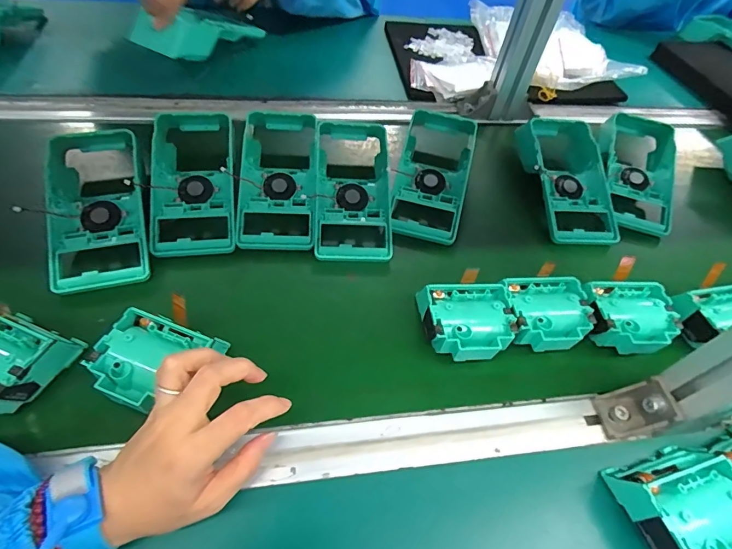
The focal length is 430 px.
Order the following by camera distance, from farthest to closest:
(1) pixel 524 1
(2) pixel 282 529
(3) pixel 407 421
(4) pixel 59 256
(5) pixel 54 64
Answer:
(5) pixel 54 64 → (1) pixel 524 1 → (4) pixel 59 256 → (3) pixel 407 421 → (2) pixel 282 529

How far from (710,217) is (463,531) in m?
0.529

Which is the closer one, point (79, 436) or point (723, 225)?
point (79, 436)

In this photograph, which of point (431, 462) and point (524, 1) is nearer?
point (431, 462)

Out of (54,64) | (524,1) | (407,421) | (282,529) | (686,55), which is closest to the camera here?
(282,529)

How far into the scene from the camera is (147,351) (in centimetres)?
33.5

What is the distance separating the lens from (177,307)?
0.342m

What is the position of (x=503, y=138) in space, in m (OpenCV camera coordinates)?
(0.205, -0.204, 0.643)

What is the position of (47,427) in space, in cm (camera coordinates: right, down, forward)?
(-23.9, 11.5, 32.3)

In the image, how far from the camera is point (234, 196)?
1.464 ft

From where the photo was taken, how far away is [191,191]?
1.482 ft

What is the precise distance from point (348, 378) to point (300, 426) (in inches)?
2.45

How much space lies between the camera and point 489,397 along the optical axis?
37.1cm

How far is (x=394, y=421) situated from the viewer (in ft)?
1.135

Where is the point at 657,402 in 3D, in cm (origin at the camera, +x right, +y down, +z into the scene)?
(23.1, 10.2, 34.1)

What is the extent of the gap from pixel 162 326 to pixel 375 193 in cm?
25.8

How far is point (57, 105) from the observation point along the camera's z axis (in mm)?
584

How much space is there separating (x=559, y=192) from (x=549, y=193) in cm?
1.6

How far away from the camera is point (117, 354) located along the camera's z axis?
0.328 meters

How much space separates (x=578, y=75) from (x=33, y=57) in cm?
82.4

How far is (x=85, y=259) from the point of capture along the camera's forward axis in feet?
1.344

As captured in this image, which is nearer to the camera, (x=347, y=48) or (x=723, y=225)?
(x=723, y=225)

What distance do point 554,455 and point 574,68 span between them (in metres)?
0.616
